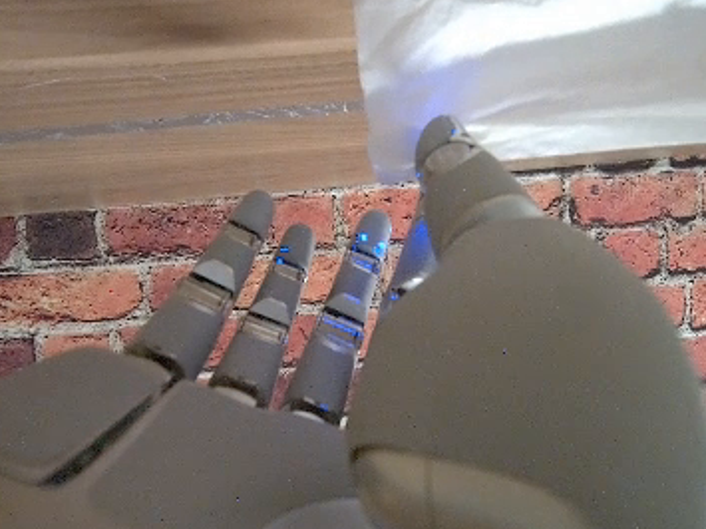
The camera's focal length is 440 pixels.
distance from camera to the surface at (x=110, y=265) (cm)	54.9
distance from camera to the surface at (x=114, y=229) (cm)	55.1
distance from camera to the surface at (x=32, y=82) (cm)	23.4
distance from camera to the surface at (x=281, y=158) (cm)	41.5
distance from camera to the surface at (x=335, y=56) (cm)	24.2
